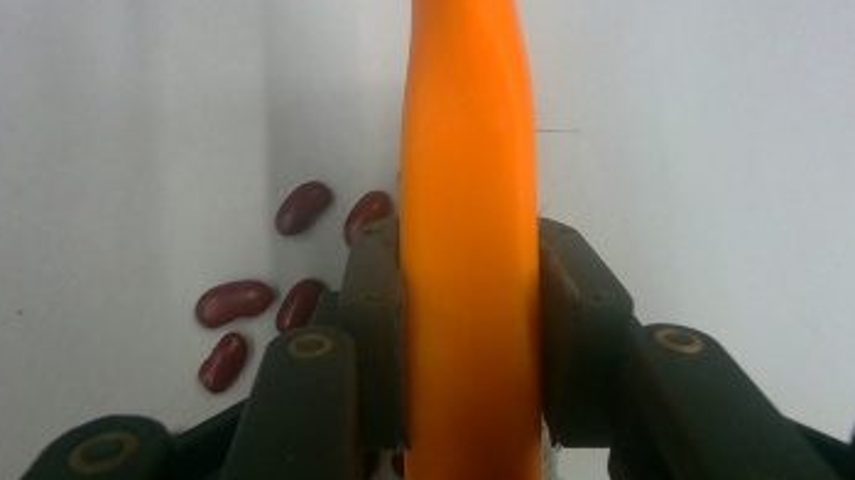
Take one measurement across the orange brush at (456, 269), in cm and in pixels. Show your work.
Physical span ~ 1.8 cm
Endpoints: (403, 270), (537, 268)
Span in pixels = sqrt((537 - 403)**2 + (270 - 268)**2) = 134 px
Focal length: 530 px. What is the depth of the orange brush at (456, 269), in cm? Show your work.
Depth = focal length * physical span / span in pixels = 530 * 1.8 / 134 = 7.1 cm
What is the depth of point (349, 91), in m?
0.133
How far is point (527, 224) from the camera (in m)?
0.073
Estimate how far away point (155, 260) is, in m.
0.114
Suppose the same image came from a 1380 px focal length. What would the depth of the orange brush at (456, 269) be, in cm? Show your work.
Depth = focal length * physical span / span in pixels = 1380 * 1.8 / 134 = 18.5 cm
